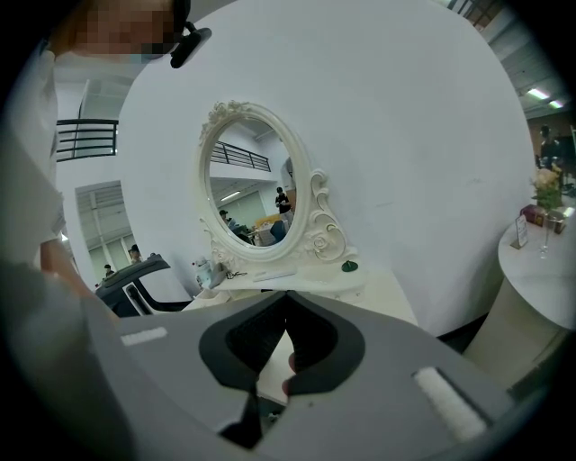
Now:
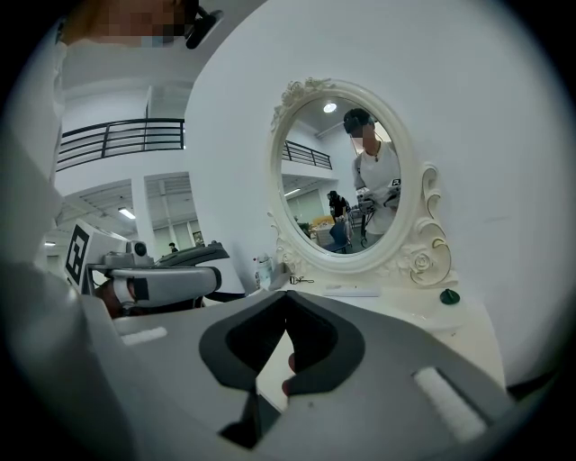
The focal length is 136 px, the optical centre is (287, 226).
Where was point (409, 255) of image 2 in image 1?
[310, 239]
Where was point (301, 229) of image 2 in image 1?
[232, 230]
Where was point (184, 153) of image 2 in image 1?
[115, 160]
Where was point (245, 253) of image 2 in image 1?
[184, 260]
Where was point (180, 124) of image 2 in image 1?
[113, 126]
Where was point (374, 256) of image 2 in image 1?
[286, 243]
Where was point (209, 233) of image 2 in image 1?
[146, 247]
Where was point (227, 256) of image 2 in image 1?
[167, 266]
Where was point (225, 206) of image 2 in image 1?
[160, 216]
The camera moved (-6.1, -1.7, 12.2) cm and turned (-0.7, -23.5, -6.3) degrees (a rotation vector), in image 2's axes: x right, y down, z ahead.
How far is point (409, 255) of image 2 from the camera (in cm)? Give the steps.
Same point in image 1: (310, 239)
Lens distortion: too large to triangulate
Depth by eye ≈ 28.8 cm
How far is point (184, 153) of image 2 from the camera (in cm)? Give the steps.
Same point in image 1: (115, 160)
Lens distortion: too large to triangulate
Depth by eye ≈ 187.1 cm
